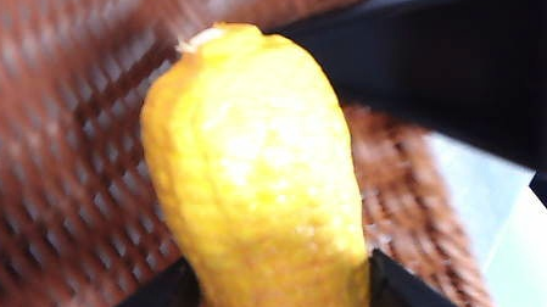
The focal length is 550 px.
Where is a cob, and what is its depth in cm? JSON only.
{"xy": [262, 230], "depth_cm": 14.6}
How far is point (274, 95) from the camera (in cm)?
14.3
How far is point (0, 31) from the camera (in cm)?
22.1
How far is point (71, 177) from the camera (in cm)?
22.7
